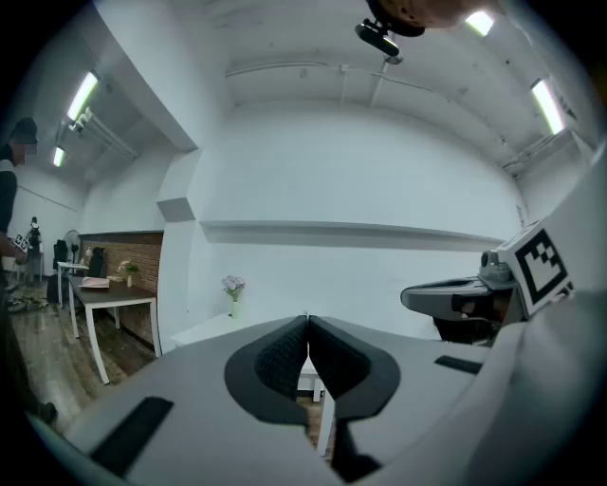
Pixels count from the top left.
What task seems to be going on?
No clear task is visible; the gripper is closed and doesn't appear to be holding anything.
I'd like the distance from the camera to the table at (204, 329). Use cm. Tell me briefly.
From where the picture was taken, the table at (204, 329) is about 63.3 cm away.
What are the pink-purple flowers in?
A light green vase.
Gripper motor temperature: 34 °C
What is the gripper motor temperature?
The gripper motor temperature is 34 °C.
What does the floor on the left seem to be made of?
It seems to be made of wood or wood-look planks.
